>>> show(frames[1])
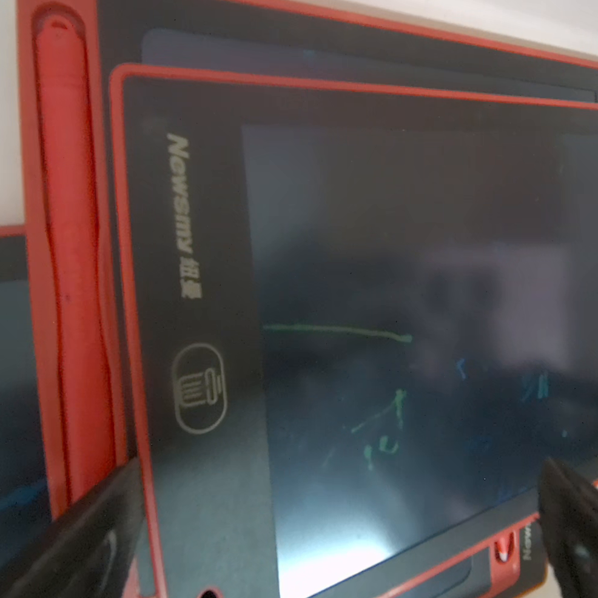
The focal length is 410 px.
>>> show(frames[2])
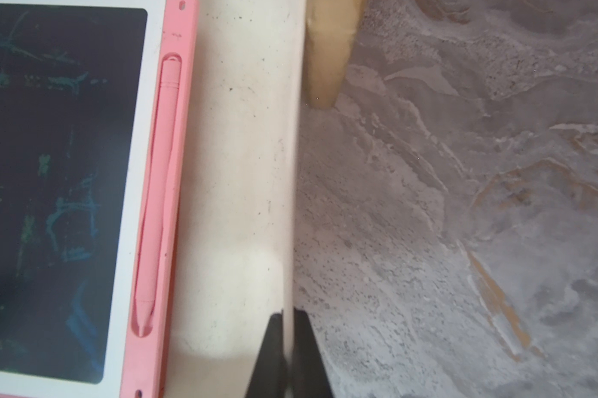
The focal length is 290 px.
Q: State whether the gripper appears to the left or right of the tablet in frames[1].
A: left
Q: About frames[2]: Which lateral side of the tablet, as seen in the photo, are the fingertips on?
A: right
